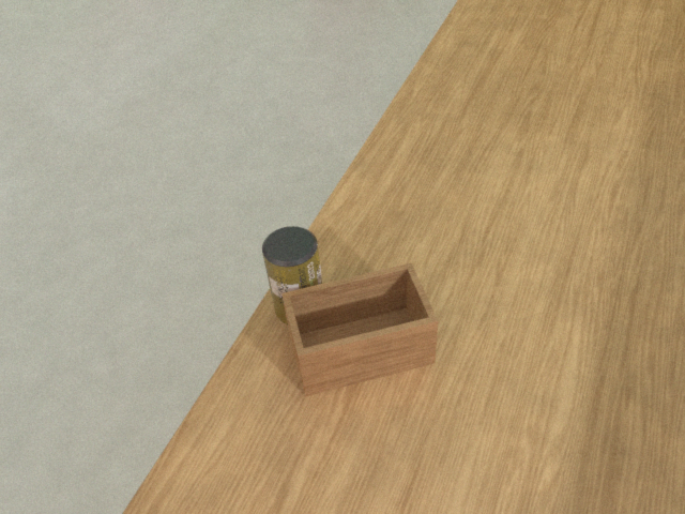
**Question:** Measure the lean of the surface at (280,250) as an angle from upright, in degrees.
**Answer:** 90°

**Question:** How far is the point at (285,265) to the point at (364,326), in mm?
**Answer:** 141 millimetres

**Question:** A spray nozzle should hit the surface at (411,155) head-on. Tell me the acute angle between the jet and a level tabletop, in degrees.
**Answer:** 90°

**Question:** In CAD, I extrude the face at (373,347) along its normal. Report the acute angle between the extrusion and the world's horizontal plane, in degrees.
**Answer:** 0°

